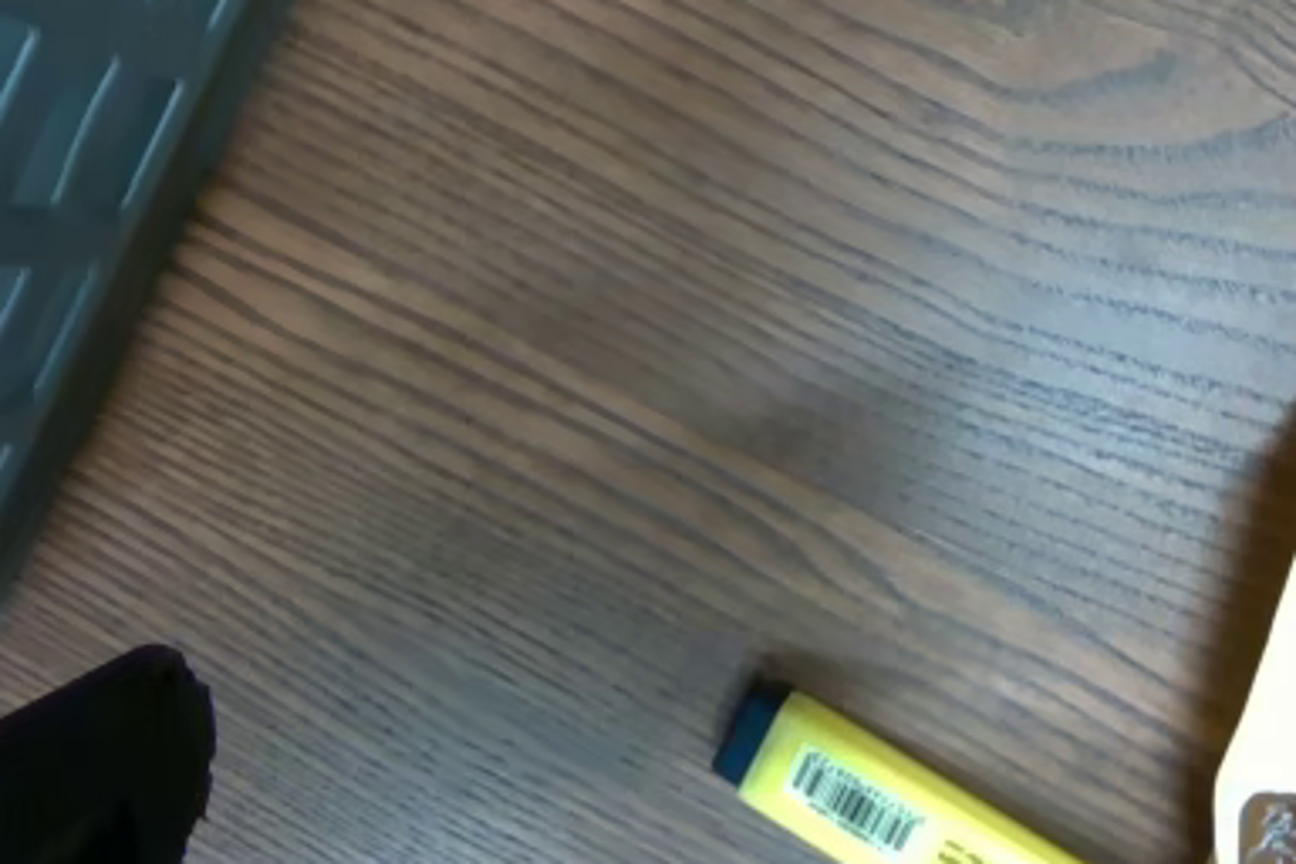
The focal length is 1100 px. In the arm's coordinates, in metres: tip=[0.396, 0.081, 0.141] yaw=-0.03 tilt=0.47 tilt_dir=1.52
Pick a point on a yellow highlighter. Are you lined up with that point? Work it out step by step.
Yellow highlighter: at (825, 777)
Spot straight below the gripper: (784, 488)
Gap right in the picture: about 0.009 m
Gap up in the picture: about -0.057 m
Picture right, in the arm's axes = (cos(yaw), sin(yaw)) = (cos(-0.03), sin(-0.03)) = (1.000, -0.030)
Picture up, in the arm's axes = (-sin(yaw), cos(yaw)) = (0.030, 1.000)
Move = gap right * picture right + gap up * picture up = 0.009 * (1.000, -0.030) + (-0.057) * (0.030, 1.000) = (0.007, -0.057) m
New position = tip + move = (0.396, 0.081) + (0.007, -0.057) = (0.403, 0.024) m
Length of the move = sqrt(0.007^2 + (-0.057)^2) = 0.057 m
Lined up (within 0.02 m)? 0.057 >= 0.02, so no
